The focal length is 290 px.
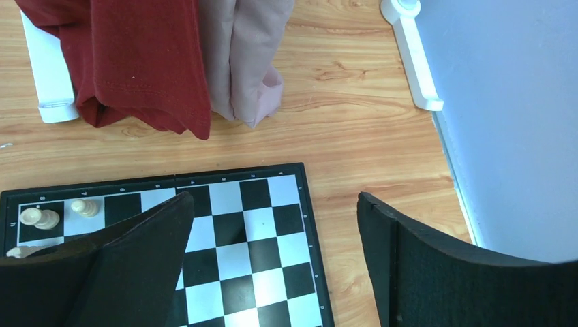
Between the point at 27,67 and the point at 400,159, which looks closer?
the point at 27,67

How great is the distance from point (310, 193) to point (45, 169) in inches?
10.71

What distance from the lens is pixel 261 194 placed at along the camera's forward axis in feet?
1.042

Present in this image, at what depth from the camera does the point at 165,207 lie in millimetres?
118

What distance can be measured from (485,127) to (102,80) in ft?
1.582

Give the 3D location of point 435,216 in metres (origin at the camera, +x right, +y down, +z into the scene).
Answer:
(0.203, 0.074, 0.398)

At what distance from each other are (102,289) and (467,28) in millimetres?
539

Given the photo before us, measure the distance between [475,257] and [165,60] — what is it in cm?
17.3

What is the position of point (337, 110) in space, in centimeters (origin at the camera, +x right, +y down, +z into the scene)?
(6.9, -6.9, 39.8)

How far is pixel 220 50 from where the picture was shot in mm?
194

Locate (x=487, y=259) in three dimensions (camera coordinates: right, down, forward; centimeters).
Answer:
(4.6, 2.2, 6.7)

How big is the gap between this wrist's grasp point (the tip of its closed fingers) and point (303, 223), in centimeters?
18.2

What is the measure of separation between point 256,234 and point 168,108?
0.157 m

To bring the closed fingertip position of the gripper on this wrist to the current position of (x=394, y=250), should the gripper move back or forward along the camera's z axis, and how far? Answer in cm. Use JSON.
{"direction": "back", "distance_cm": 5.1}

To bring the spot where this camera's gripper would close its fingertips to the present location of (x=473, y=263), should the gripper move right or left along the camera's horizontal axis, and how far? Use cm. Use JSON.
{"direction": "right", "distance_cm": 4.5}

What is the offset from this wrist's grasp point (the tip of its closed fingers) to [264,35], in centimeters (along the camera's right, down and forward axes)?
(-0.8, -10.2, 4.1)

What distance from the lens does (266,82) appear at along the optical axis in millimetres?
310

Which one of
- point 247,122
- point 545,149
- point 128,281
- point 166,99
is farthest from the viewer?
point 545,149

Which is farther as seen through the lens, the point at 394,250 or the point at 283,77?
the point at 283,77

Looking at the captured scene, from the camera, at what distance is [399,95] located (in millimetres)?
440

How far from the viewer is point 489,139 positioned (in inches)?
16.98

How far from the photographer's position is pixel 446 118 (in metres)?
0.487

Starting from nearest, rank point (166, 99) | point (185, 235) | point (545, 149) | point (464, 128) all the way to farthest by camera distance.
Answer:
1. point (185, 235)
2. point (166, 99)
3. point (545, 149)
4. point (464, 128)

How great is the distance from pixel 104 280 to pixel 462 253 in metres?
0.092

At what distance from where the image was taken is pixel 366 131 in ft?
1.322

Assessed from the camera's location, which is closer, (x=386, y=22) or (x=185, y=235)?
(x=185, y=235)

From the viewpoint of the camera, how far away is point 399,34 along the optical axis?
1.526 ft
